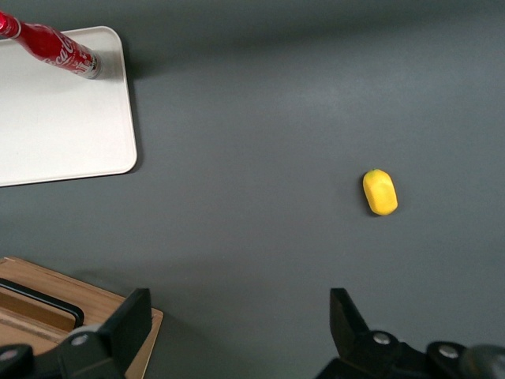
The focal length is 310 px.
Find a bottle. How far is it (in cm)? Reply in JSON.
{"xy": [44, 43], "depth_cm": 43.5}
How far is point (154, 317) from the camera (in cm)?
57.7
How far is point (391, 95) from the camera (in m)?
0.538
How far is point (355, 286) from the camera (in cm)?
57.6
